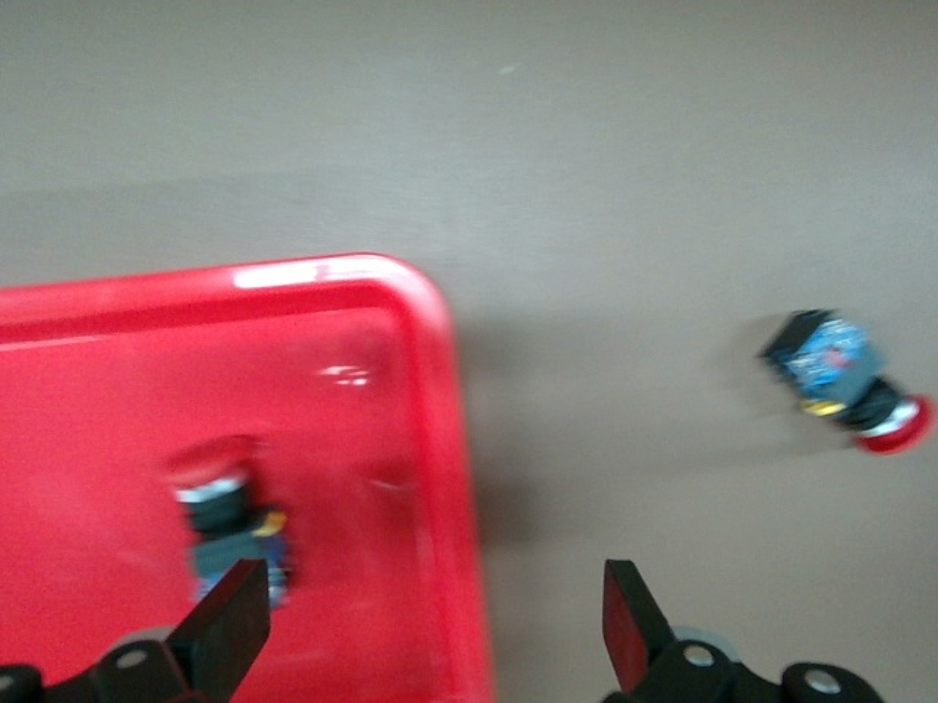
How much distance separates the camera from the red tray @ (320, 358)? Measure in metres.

0.271 meters

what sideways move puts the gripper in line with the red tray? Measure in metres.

left 0.063 meters

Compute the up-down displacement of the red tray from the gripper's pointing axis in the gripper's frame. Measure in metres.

up 0.053 meters

